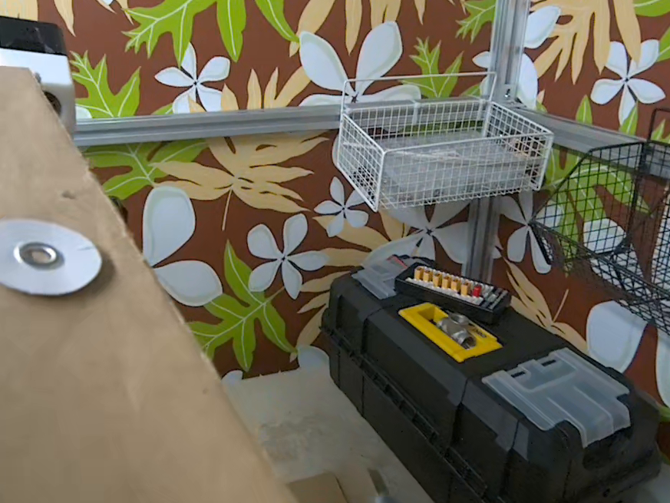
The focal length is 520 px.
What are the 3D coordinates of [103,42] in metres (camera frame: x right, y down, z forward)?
(-0.306, -0.256, 0.636)

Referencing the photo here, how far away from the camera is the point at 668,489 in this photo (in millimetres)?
720

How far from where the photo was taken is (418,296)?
2.434 feet

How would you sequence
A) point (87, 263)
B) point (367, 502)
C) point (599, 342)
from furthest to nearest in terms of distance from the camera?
point (599, 342) > point (367, 502) > point (87, 263)

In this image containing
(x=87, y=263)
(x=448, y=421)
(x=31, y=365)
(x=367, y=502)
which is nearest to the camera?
(x=31, y=365)

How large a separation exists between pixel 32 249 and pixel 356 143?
0.663 meters

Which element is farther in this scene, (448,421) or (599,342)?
(599,342)

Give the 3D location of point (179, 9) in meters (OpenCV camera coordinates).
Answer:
(-0.210, -0.302, 0.657)

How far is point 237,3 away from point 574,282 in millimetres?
612

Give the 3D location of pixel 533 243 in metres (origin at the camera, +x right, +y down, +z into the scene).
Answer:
(0.313, -0.015, 0.881)

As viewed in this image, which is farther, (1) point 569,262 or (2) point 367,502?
(1) point 569,262

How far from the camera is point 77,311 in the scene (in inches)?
3.76

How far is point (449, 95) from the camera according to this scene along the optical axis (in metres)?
0.862

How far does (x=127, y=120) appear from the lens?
66.7cm

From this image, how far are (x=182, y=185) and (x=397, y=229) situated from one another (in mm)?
383

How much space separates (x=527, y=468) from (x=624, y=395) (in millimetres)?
145

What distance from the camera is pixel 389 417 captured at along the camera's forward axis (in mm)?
724

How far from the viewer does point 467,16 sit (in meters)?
0.822

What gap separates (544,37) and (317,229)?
433 mm

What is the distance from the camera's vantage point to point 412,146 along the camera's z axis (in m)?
0.779

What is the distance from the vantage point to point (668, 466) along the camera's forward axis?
712 millimetres

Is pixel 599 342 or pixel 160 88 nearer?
pixel 160 88

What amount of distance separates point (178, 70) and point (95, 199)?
62.3cm
